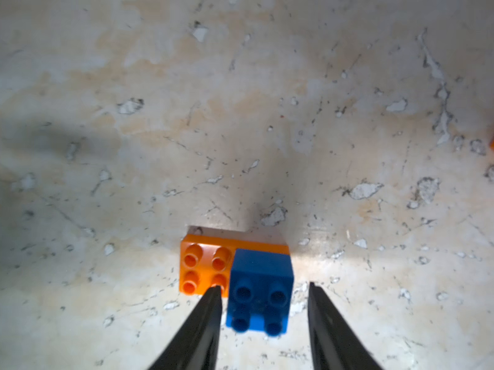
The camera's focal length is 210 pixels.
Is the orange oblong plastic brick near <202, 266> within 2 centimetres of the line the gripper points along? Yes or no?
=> no
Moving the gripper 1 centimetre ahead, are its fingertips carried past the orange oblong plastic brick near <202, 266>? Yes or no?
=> no
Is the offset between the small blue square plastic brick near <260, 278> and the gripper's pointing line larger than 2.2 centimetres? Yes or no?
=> no
